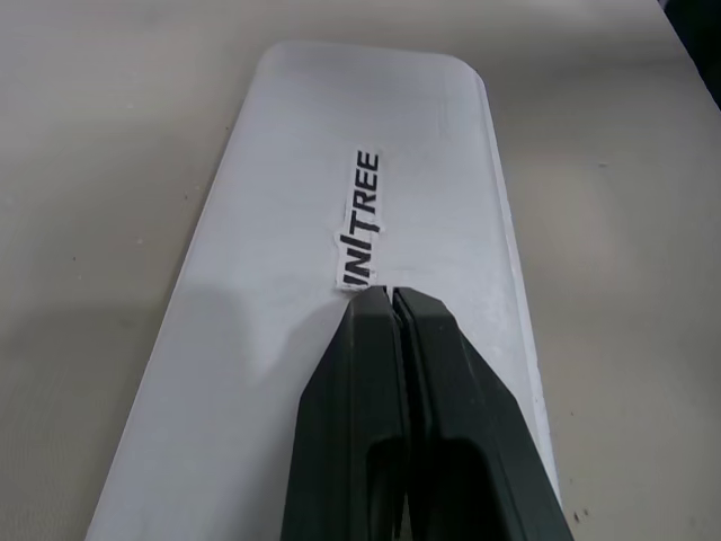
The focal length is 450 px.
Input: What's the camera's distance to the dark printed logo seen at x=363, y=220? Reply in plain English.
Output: The estimated depth of the dark printed logo seen at x=363, y=220 from the camera is 0.119 m.
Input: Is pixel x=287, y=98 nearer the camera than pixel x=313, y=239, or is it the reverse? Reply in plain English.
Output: Out of pixel x=287, y=98 and pixel x=313, y=239, closest to the camera is pixel x=313, y=239.
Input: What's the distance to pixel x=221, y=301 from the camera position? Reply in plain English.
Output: Looking through the camera, pixel x=221, y=301 is about 0.103 m away.
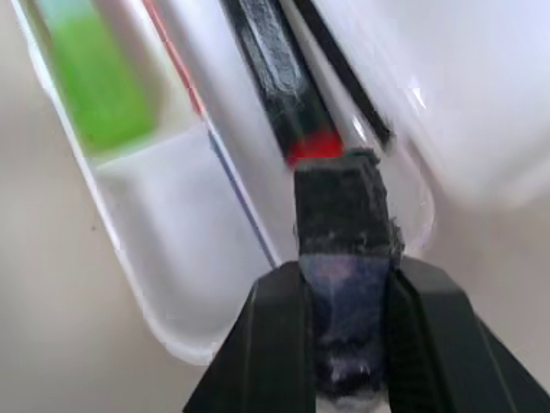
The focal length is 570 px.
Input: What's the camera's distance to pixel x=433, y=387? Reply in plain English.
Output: The estimated depth of pixel x=433, y=387 from the camera is 0.064 m.
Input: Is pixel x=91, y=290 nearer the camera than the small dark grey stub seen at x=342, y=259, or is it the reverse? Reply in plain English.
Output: Out of pixel x=91, y=290 and the small dark grey stub seen at x=342, y=259, closest to the camera is the small dark grey stub seen at x=342, y=259.
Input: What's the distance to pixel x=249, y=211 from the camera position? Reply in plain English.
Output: Looking through the camera, pixel x=249, y=211 is about 0.171 m away.
